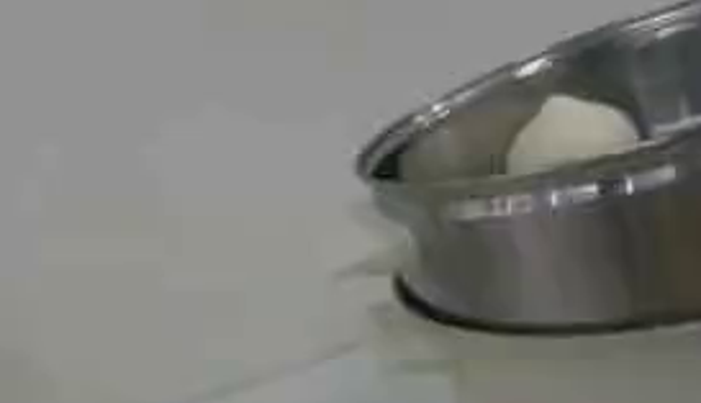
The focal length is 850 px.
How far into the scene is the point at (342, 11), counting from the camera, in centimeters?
73.2 cm

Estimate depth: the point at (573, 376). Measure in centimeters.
38.7 cm

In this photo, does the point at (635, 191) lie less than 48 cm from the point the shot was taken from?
Yes

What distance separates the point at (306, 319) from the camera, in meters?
0.792 m

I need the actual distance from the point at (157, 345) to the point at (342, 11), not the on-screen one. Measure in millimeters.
345 mm

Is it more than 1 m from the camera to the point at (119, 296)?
No

